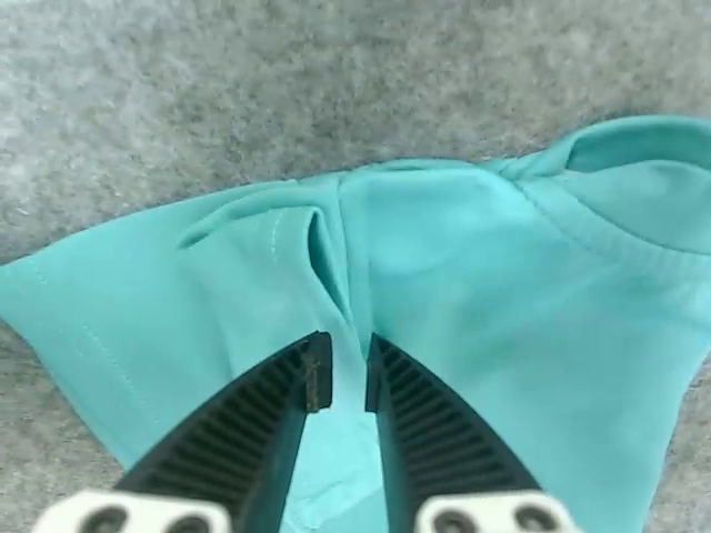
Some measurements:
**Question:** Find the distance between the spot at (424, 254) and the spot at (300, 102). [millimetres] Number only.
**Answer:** 54

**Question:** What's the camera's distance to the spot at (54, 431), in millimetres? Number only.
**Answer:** 181

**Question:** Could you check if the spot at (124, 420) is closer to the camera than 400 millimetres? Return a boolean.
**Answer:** true

